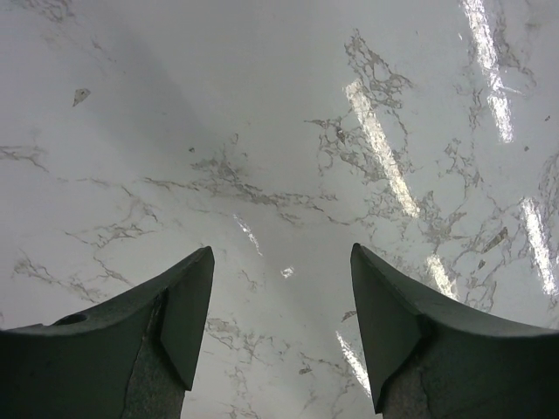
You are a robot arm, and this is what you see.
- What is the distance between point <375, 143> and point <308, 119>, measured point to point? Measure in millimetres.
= 46
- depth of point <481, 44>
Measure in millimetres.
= 203
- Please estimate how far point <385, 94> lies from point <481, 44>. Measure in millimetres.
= 65
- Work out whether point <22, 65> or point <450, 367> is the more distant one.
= point <22, 65>
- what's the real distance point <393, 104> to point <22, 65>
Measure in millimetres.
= 201
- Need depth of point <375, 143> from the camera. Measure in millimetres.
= 216
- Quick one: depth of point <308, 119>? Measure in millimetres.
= 203
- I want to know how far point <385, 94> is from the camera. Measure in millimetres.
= 205
